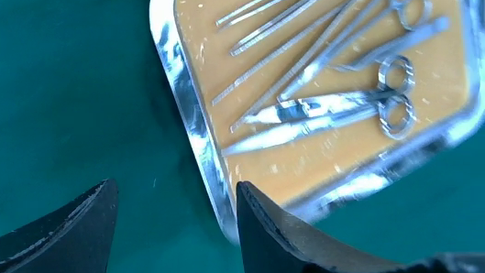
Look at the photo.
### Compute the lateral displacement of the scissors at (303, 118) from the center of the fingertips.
8.0 centimeters to the right.

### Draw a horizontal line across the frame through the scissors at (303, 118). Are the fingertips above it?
No.

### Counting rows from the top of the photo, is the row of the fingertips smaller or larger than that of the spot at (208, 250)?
Smaller.

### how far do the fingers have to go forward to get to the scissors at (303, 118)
8.7 centimeters.

